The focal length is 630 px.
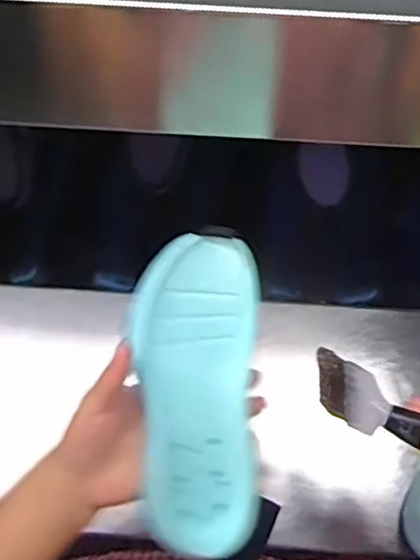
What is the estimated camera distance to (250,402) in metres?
0.433

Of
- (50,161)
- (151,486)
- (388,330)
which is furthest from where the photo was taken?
(50,161)

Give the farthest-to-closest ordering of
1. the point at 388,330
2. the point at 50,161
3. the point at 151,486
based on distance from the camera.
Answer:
1. the point at 50,161
2. the point at 388,330
3. the point at 151,486

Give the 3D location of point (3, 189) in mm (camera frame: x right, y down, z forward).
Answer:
(-245, -108, 773)

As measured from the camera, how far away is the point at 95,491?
416 millimetres

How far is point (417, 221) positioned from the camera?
30.55 inches

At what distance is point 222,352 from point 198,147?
0.393 meters

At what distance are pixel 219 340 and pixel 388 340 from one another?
0.276 metres

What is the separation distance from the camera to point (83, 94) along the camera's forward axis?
2.220 feet

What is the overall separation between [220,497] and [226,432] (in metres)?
0.042

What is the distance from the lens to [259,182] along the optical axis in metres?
0.771

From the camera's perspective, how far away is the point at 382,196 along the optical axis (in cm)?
77.7

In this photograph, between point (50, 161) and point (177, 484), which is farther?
point (50, 161)

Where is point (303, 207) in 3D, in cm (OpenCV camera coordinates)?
(11.7, -9.1, 78.3)

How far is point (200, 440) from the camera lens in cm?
42.1

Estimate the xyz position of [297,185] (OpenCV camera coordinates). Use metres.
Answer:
(0.109, -0.117, 0.772)

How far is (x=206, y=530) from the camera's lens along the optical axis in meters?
0.407

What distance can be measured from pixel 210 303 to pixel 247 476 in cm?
11.9

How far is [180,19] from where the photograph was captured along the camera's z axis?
61.4 cm

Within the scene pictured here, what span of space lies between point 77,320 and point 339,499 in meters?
0.395

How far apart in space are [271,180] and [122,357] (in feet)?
1.431

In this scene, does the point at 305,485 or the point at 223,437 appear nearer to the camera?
the point at 223,437

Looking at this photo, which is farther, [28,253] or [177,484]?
[28,253]
